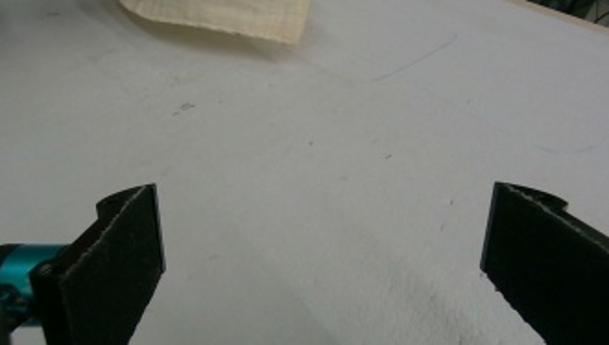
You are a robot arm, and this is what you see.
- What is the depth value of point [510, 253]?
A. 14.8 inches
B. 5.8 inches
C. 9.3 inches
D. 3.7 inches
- D. 3.7 inches
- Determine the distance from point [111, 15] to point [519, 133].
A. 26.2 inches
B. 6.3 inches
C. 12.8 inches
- C. 12.8 inches
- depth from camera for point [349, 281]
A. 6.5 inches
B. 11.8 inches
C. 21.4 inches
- A. 6.5 inches
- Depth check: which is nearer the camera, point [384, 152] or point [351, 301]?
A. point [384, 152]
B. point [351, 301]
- B. point [351, 301]
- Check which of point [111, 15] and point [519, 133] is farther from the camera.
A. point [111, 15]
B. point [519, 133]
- A. point [111, 15]
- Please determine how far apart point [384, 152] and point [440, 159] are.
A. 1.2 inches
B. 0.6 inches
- A. 1.2 inches
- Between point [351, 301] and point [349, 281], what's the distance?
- 0.4 inches.
